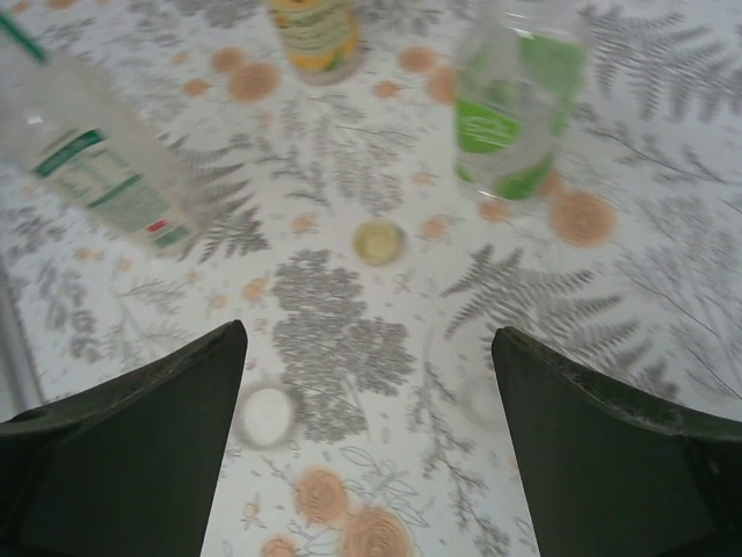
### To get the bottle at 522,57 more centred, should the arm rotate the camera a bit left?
no

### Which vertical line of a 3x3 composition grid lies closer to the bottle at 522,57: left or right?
right

